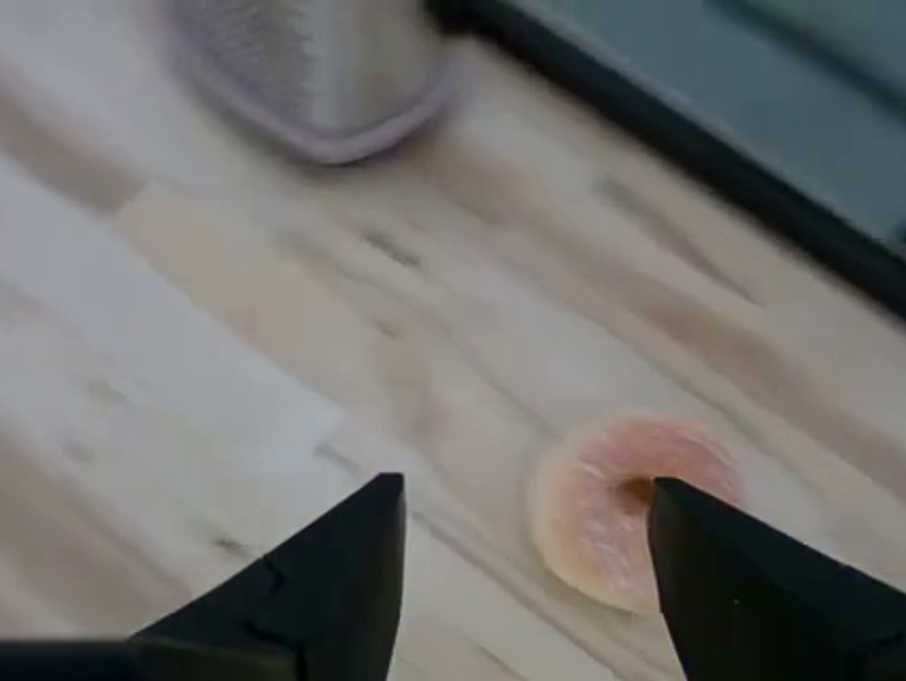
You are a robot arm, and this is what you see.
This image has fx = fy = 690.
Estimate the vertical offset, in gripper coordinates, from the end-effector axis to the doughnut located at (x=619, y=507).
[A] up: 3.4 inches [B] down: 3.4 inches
[B]
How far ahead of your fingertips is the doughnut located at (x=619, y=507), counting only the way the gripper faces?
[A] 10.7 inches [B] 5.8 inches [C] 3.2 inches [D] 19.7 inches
[B]
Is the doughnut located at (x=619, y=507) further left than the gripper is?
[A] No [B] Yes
[A]
